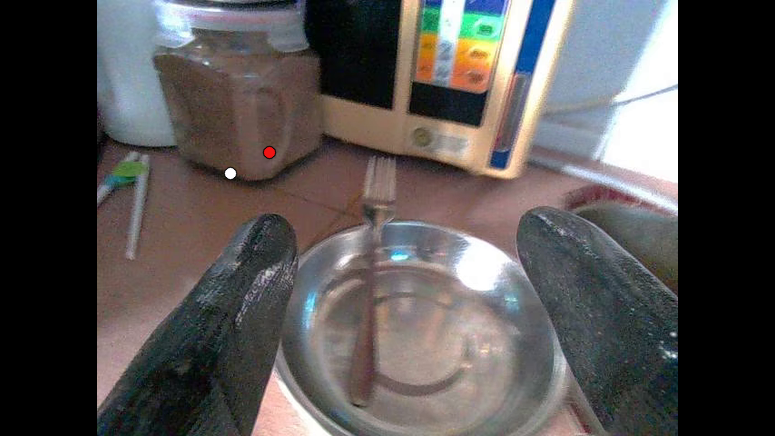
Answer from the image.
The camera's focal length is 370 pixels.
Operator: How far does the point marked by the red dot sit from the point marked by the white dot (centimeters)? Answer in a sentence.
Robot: Measured point to point, the point marked by the white dot and the point marked by the red dot are 4.5 cm apart.
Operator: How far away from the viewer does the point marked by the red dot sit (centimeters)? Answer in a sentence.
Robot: The picture puts the point marked by the red dot at a depth of 32.7 cm.
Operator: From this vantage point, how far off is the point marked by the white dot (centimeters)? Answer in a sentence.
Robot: From the lens, the point marked by the white dot is about 33.6 cm away.
